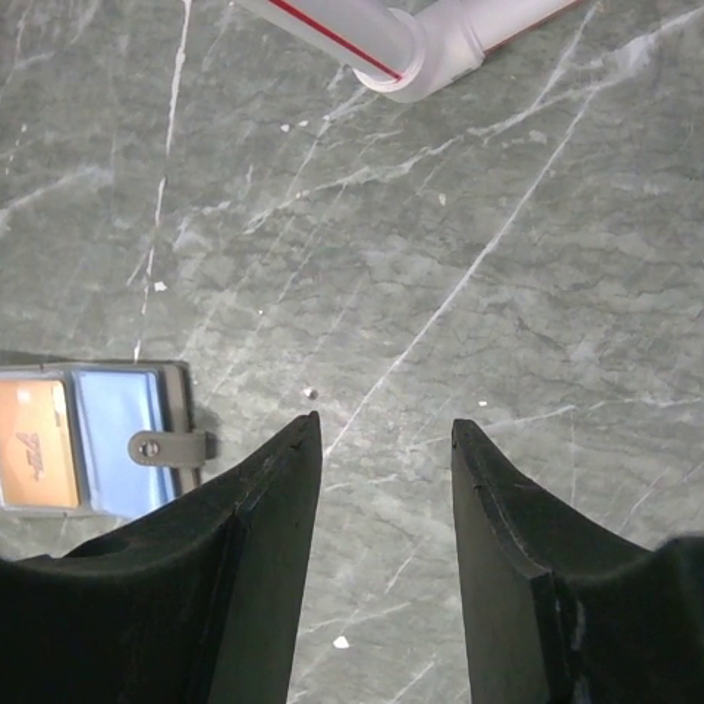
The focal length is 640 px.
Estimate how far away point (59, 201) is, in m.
0.39
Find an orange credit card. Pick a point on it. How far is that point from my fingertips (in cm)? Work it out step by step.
Where the fingertips would meet: pixel (382, 429), depth ≈ 14.9 cm
Orange credit card: pixel (27, 402), depth ≈ 40.3 cm
Forward = object depth − fingertip depth = 40.3 − 14.9 = 25.4 cm
Right of the fingertips ≈ -23.7 cm
Down from the fingertips ≈ 1.5 cm
Total distance = √(forward² + right² + down²) = √(25.4² + (-23.7)² + 1.5²) = 34.8 cm
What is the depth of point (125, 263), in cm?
38.1
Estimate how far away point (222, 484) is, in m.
0.10
